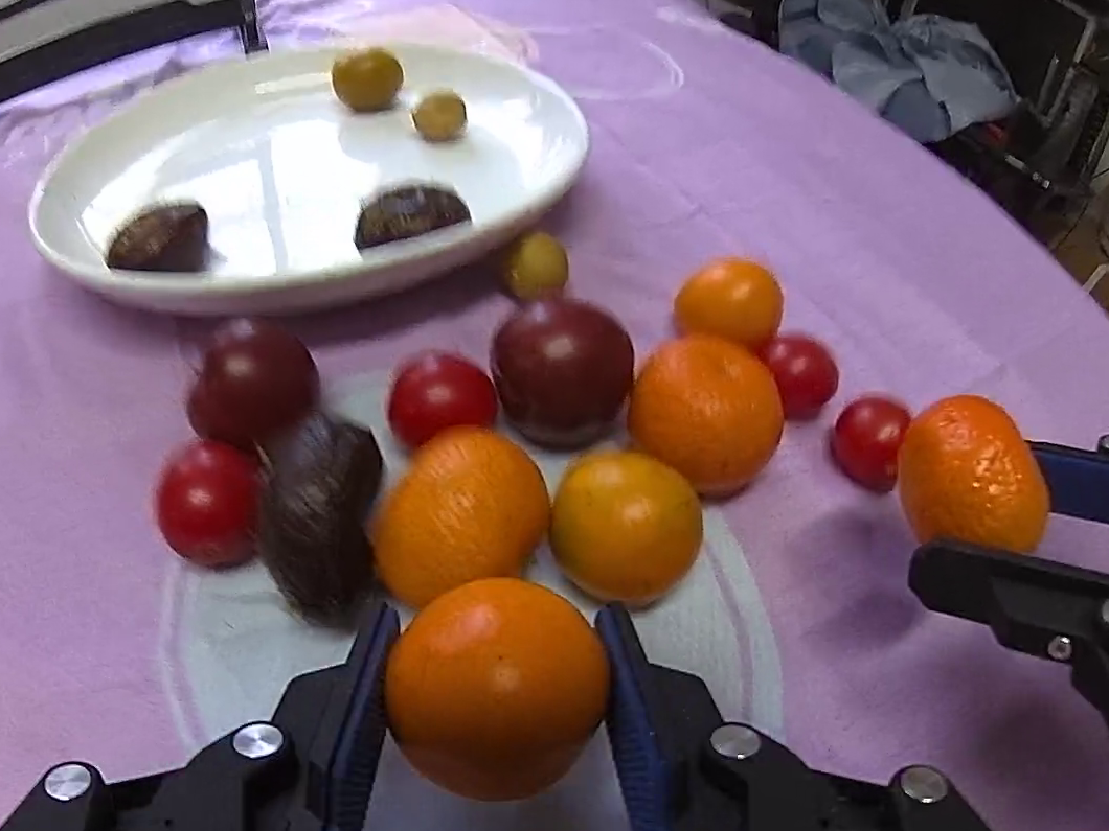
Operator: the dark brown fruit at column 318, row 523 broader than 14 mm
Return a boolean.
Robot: true
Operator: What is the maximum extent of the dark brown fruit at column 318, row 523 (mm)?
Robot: about 48 mm
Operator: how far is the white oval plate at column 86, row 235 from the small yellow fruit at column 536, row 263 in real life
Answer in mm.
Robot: about 197 mm
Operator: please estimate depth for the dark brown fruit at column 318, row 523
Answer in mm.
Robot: about 132 mm
